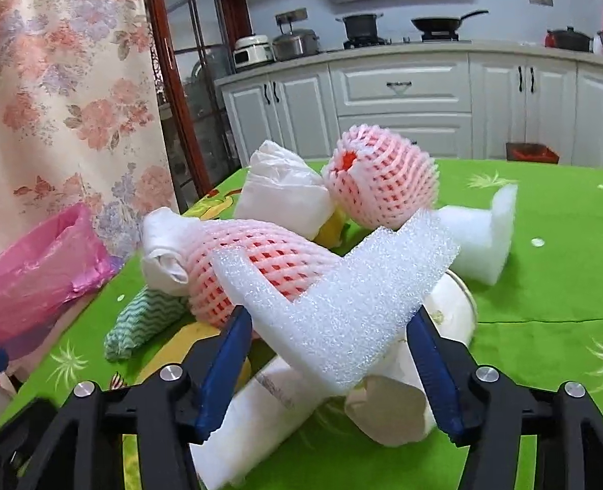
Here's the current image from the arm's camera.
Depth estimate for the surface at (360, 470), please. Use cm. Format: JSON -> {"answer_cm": 12.4}
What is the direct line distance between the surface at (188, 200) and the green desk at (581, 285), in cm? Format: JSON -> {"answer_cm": 217.5}
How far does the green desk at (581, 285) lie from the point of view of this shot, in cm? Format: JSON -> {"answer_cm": 16.4}
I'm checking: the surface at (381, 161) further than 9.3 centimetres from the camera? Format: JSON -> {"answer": true}
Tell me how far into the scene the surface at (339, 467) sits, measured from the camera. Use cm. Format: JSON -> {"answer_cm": 12.8}
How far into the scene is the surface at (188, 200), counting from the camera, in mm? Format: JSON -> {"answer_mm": 2067}
